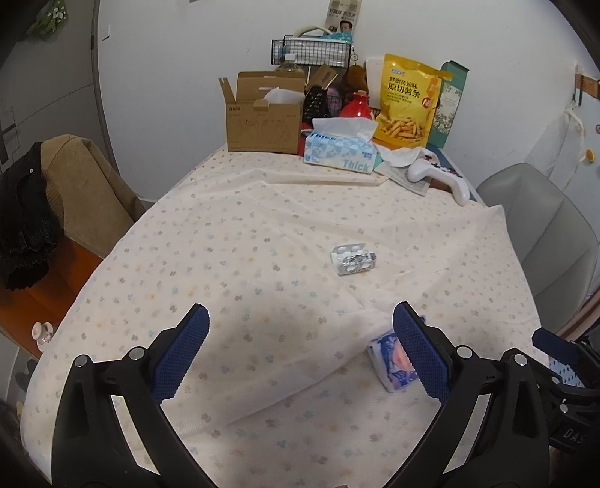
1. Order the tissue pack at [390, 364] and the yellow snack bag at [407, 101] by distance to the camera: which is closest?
The tissue pack.
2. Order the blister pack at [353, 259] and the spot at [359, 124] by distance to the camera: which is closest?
The blister pack at [353, 259].
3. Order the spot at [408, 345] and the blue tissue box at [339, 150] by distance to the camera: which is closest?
The spot at [408, 345].
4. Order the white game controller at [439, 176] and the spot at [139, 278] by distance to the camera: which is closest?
The spot at [139, 278].
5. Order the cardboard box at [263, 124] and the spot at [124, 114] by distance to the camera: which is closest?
The cardboard box at [263, 124].
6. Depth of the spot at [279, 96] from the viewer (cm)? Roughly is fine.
40 centimetres.
